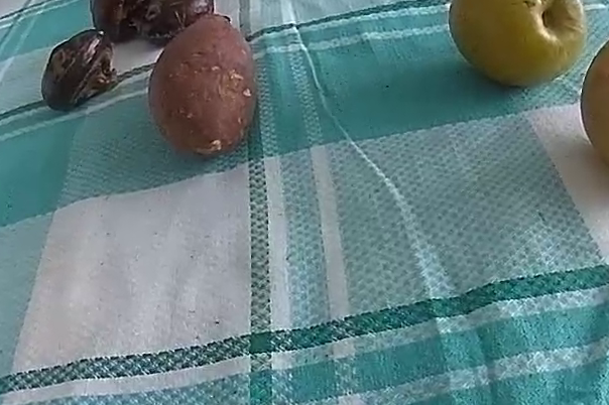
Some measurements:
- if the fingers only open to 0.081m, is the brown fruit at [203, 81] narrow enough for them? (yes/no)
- Yes.
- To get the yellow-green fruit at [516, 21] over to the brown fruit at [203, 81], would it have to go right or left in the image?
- Left.
